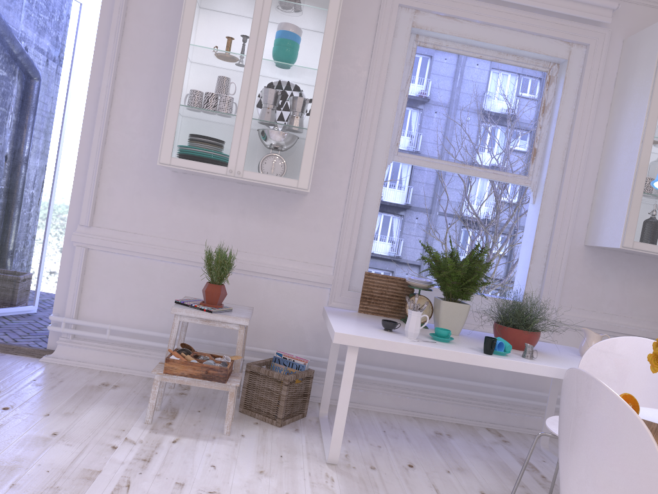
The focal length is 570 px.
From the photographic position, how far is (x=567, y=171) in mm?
3601

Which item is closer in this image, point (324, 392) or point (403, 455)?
point (403, 455)

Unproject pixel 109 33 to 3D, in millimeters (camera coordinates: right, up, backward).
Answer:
(-1285, 1251, -3337)

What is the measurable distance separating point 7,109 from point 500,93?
10.8 feet

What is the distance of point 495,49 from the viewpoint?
3.64 m

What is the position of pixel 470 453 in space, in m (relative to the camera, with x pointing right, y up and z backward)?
(0.76, -1.11, -3.07)

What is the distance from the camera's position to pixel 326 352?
3.54 metres

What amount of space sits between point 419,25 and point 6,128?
2840 mm

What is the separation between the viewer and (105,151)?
133 inches

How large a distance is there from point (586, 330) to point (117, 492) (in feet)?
7.83

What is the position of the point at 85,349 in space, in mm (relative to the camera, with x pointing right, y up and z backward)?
(-1463, -615, -3418)

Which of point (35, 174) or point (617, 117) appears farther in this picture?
point (35, 174)

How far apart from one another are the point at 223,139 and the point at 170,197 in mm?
607

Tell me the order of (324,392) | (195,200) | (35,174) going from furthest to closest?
(35,174)
(195,200)
(324,392)

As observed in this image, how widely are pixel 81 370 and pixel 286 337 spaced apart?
47.6 inches

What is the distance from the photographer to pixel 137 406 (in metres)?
2.90

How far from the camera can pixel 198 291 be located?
3.46m

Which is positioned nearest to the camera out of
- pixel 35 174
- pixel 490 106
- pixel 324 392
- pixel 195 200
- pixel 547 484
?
pixel 547 484

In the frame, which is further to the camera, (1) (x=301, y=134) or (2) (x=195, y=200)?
(2) (x=195, y=200)

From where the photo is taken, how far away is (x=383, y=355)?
3570 mm

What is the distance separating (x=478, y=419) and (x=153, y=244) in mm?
2290

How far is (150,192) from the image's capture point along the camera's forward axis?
3410 mm

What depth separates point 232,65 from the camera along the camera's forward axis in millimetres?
3023
